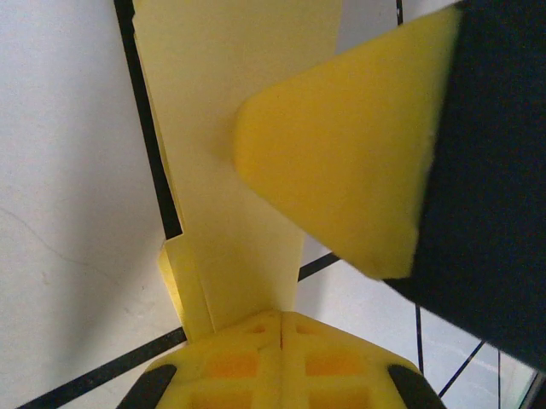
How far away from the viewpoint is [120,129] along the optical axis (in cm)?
6.6

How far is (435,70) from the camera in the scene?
0.125 feet

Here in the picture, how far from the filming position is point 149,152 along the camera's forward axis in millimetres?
70

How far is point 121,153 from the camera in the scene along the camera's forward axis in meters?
0.07

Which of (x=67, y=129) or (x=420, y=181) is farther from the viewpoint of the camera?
(x=67, y=129)

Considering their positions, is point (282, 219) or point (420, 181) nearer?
point (420, 181)

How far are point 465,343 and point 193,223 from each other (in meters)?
0.18

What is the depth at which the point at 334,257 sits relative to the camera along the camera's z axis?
0.11 metres

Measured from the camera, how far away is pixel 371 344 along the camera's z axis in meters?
0.07

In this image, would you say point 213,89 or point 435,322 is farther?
point 435,322

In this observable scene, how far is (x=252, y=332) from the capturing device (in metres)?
0.08

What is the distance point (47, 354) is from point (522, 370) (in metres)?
0.34

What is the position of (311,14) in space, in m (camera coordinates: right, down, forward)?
(0.011, -0.051, 0.090)

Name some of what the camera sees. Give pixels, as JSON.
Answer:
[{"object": "narrow strip", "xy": [230, 128]}]

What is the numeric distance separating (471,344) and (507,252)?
0.19 m

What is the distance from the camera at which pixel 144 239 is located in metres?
0.07

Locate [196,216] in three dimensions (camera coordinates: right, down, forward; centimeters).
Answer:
(-1.6, 0.2, 7.4)

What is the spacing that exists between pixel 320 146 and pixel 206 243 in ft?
0.13
